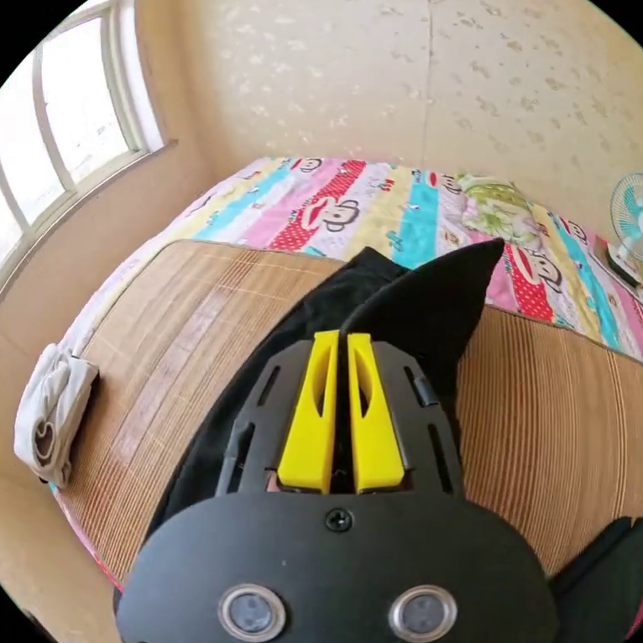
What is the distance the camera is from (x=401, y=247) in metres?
0.583

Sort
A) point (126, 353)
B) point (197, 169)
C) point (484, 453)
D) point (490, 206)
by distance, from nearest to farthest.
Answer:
point (484, 453) → point (126, 353) → point (490, 206) → point (197, 169)

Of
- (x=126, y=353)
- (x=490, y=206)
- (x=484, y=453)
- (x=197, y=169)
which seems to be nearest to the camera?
(x=484, y=453)

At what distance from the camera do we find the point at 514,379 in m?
0.333

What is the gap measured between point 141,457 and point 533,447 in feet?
2.238

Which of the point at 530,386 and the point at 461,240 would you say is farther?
the point at 461,240

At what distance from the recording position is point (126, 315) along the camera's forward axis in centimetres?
53.1

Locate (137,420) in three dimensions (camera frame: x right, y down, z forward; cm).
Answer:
(-36.1, 18.2, 35.4)

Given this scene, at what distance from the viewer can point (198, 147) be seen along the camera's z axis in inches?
45.26

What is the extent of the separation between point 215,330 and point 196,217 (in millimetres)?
613

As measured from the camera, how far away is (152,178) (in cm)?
99.0

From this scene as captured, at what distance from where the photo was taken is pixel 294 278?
530 mm

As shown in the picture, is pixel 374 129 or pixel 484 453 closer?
pixel 484 453

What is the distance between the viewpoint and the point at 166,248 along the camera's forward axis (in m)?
0.700

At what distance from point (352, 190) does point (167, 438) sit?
0.912m

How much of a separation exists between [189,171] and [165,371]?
53.84 inches

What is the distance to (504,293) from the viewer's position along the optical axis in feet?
1.518

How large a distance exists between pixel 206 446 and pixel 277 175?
1.074 meters

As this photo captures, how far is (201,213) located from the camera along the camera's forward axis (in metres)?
0.825

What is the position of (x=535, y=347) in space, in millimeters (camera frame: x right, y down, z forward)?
(442, 45, 362)

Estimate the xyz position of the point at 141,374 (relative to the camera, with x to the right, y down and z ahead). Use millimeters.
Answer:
(-387, 106, 415)

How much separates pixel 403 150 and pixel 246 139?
33.77 inches

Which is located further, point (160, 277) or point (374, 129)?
point (374, 129)
